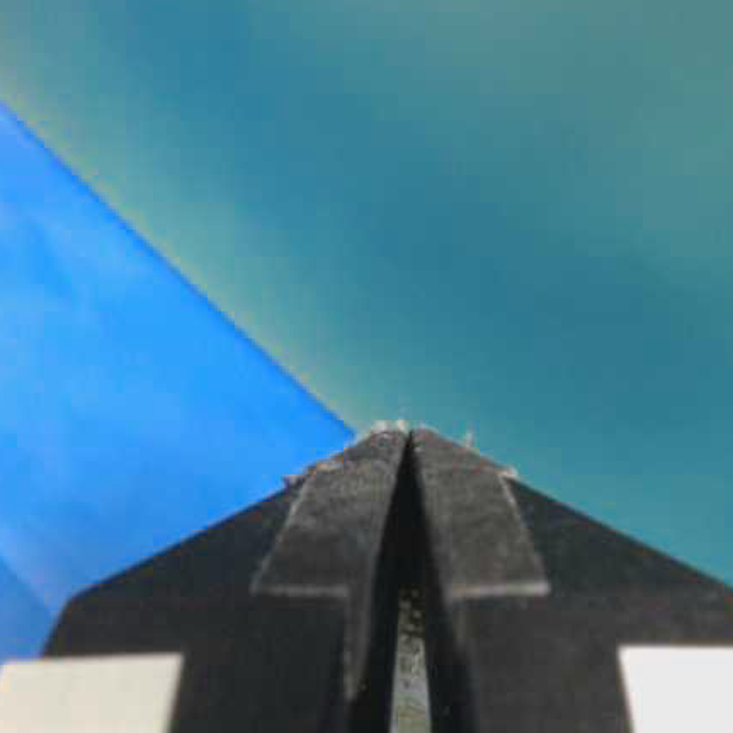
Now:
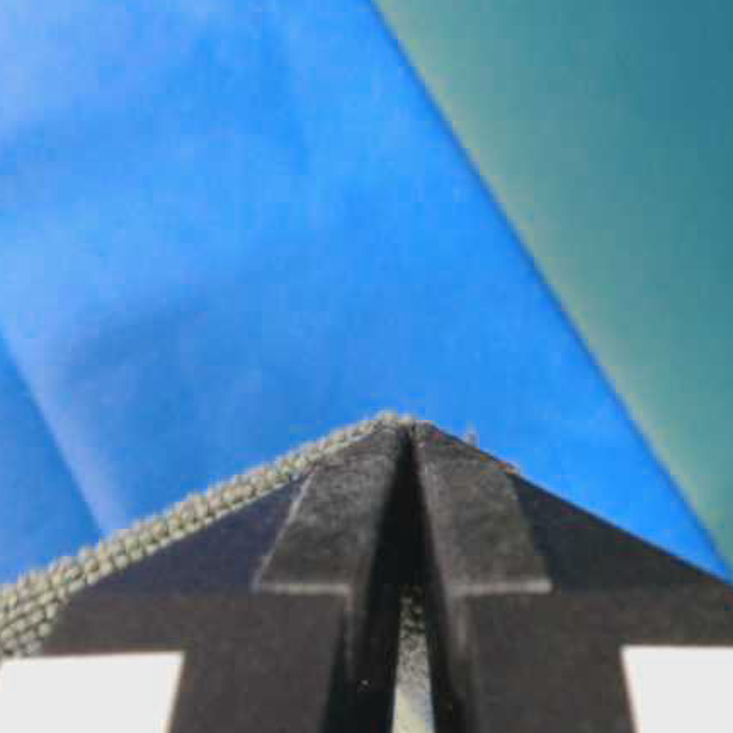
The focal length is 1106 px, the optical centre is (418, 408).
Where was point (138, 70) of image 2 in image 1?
out of view
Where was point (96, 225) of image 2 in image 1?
out of view
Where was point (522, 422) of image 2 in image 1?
[169, 370]
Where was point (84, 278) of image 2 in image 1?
out of view
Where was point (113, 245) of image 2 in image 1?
out of view
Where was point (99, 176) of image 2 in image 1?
out of view
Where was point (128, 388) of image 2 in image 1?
out of view
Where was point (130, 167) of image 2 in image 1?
out of view
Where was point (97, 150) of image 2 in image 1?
out of view
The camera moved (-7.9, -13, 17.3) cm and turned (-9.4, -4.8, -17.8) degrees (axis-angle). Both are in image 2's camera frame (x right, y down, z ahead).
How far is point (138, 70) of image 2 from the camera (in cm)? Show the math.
In image 1: out of view, so can't triangulate
Depth by eye ~ 35.4 cm
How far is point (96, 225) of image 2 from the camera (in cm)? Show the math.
In image 1: out of view, so can't triangulate
Depth by eye ~ 33.4 cm
